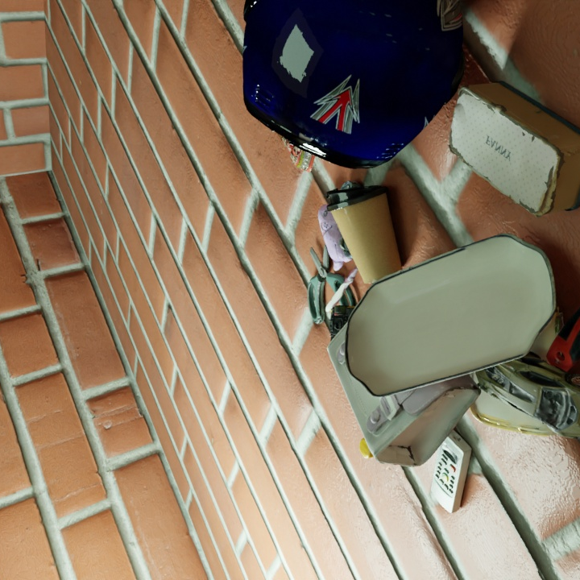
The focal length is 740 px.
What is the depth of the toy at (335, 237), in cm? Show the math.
Edge pixels: (322, 205), (343, 266)
True size across the view ≈ 10.6 cm
Size in the image = √((343 − 322)² + (266 − 205)²) = 65 px
Distance from the camera = focal length × true size / size in the image = 740 × 10.6 / 65 = 120.7 cm
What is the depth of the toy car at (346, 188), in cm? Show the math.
Edge pixels: (359, 182), (346, 255)
True size across the view ≈ 11.4 cm
Size in the image = √((359 − 346)² + (255 − 182)²) = 74 px
Distance from the camera = focal length × true size / size in the image = 740 × 11.4 / 74 = 114.0 cm
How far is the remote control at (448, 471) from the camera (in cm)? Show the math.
Edge pixels: (458, 433), (442, 507)
True size across the view ≈ 11.2 cm
Size in the image = √((458 − 442)² + (507 − 433)²) = 76 px
Distance from the camera = focal length × true size / size in the image = 740 × 11.2 / 76 = 109.1 cm
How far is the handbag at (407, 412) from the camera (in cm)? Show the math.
Edge pixels: (328, 346), (470, 406)
True size across the view ≈ 19.5 cm
Size in the image = √((470 − 328)² + (406 − 346)²) = 154 px
Distance from the camera = focal length × true size / size in the image = 740 × 19.5 / 154 = 93.7 cm
